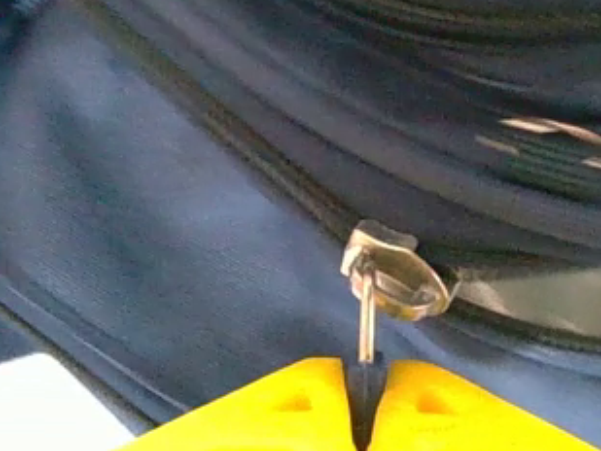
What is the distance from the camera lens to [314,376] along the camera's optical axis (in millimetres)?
88

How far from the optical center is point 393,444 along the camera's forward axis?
72 millimetres

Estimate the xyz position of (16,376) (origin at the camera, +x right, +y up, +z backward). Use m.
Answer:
(-0.070, -0.037, -0.197)

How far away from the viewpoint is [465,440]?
0.07m

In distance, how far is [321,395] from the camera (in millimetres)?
83

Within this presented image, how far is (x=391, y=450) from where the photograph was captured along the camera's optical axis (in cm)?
7.1

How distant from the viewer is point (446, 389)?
8.3cm

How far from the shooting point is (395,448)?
2.82 inches

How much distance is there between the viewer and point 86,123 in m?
0.15

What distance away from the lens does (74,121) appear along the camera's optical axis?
0.496 feet
